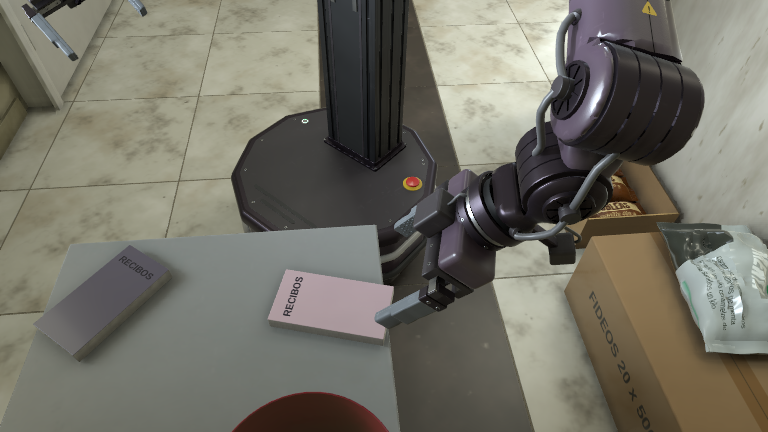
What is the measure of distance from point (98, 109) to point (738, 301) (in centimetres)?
199.7

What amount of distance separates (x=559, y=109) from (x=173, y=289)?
0.519 metres

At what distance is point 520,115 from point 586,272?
81.2 cm

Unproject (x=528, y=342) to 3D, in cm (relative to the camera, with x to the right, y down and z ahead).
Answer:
(35.8, 31.4, 127.0)

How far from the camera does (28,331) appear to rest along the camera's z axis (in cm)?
126.8

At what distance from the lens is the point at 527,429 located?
113.1 centimetres

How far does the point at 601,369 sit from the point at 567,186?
0.970 m

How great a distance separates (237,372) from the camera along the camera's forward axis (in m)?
0.581

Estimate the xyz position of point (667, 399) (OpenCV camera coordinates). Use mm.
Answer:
(522, 338, 943)

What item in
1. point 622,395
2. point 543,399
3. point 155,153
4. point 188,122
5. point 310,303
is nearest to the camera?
point 310,303

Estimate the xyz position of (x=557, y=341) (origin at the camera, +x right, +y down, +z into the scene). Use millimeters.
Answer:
(431, 312, 1273)

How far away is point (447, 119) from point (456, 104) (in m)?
0.099

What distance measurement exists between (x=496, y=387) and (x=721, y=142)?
0.806 meters

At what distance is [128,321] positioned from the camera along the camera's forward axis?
621 millimetres

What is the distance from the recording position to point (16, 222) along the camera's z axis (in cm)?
149.7

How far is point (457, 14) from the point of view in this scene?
2355 mm

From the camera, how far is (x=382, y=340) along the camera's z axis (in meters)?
0.595

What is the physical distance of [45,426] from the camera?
1.766 ft

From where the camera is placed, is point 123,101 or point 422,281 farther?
point 123,101

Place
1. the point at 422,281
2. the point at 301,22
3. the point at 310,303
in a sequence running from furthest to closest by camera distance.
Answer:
the point at 301,22
the point at 422,281
the point at 310,303

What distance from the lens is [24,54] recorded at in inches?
65.92

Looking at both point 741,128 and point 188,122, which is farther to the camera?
point 188,122

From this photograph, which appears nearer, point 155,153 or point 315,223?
point 315,223
